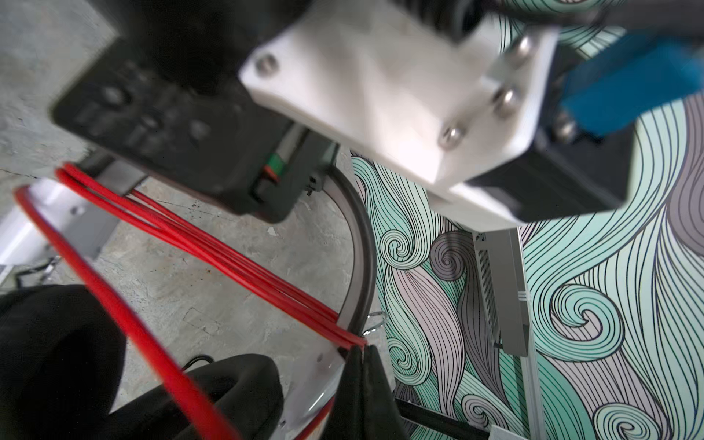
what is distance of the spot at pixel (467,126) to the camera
The depth is 7.0 cm.

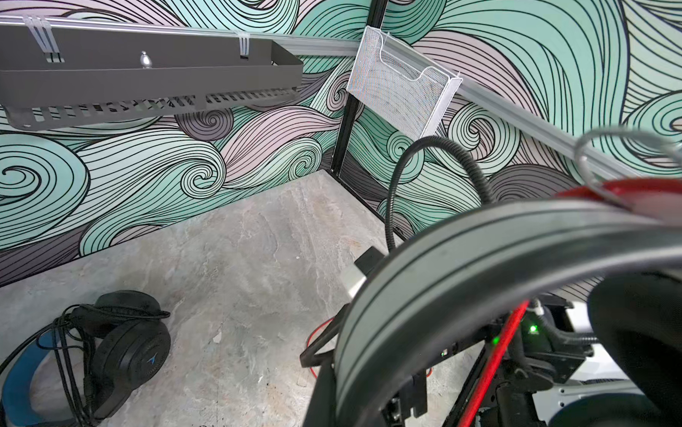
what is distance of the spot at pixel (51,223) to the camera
The depth is 48.5 cm.

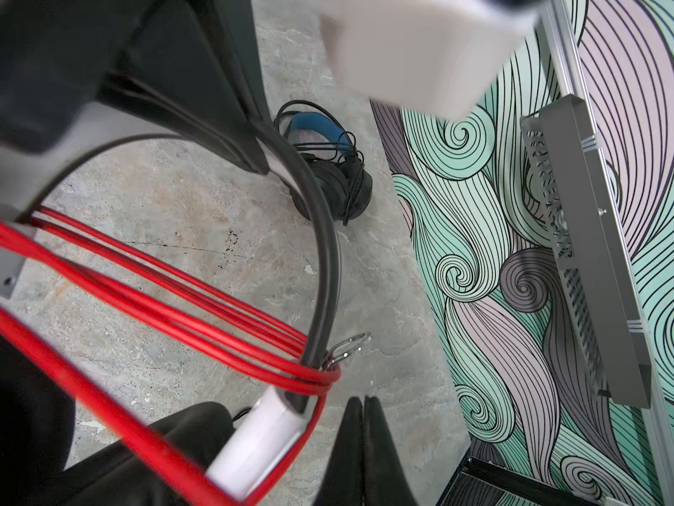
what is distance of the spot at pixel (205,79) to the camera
The depth is 8.1 cm.

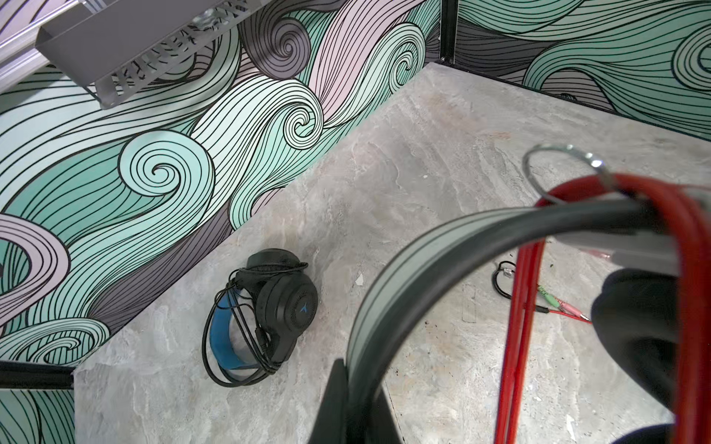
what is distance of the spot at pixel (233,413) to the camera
The depth is 40.2 cm.

